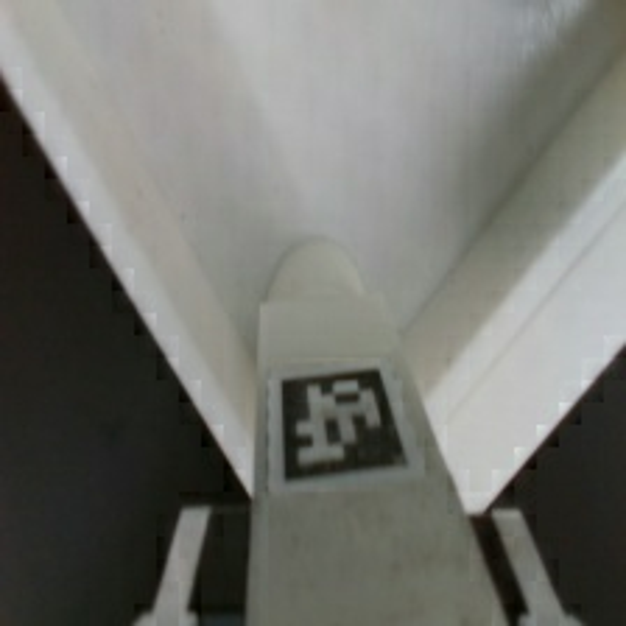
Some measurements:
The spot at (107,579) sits 15.6 centimetres from the camera.
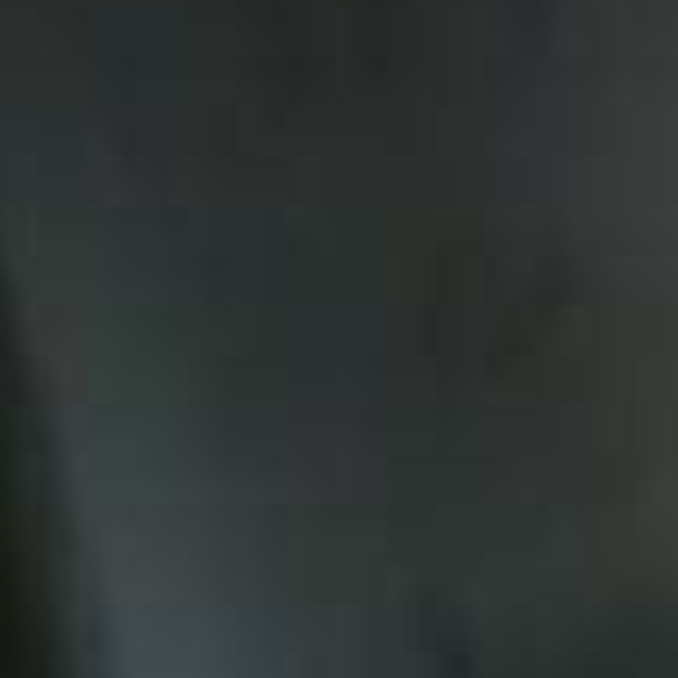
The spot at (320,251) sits 16.2 centimetres from the camera.
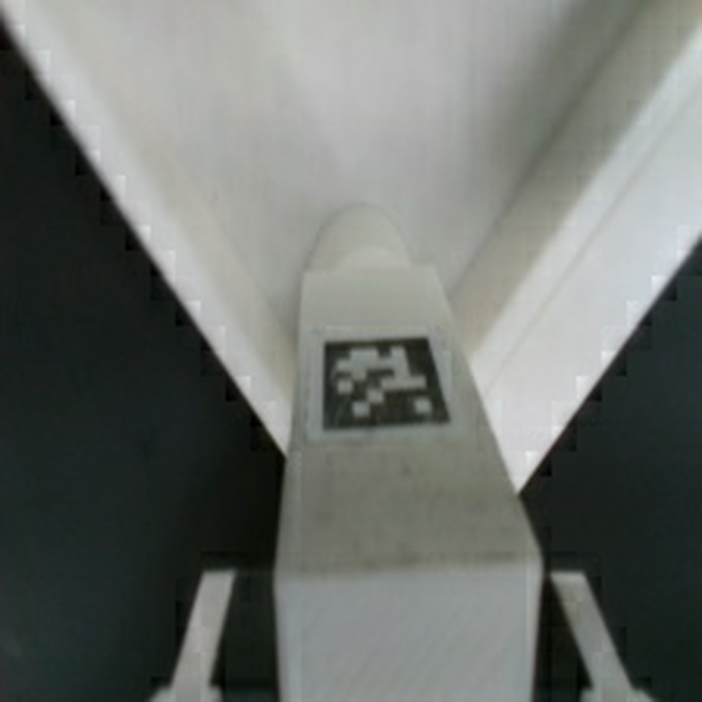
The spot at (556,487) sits 17.4 centimetres from the camera.
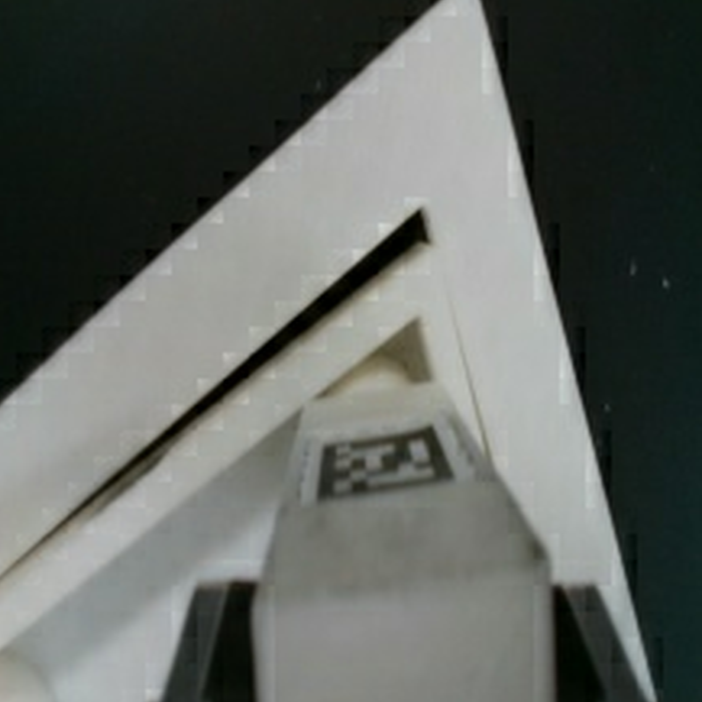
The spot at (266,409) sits 10.8 centimetres from the camera.
